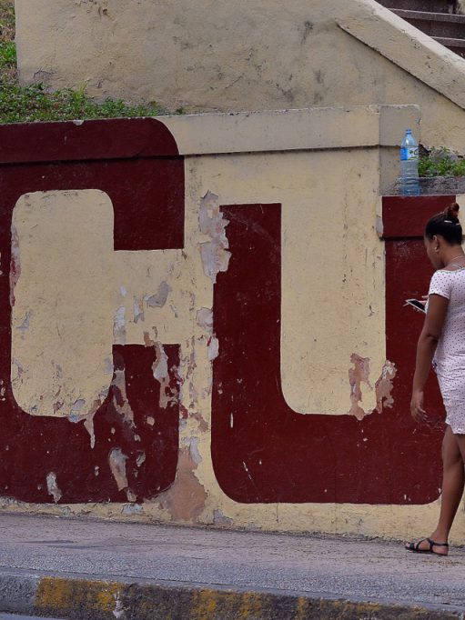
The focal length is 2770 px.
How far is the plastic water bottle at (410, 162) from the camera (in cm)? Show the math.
Opposite edges: (408, 128), (410, 195)
Physical size ≈ 37.2 cm
Size in the image = √((410 - 408)² + (195 - 128)²) = 67 px
Depth = focal length · physical size / size in the image = 2770 · 37.2 / 67 = 1538.0 cm
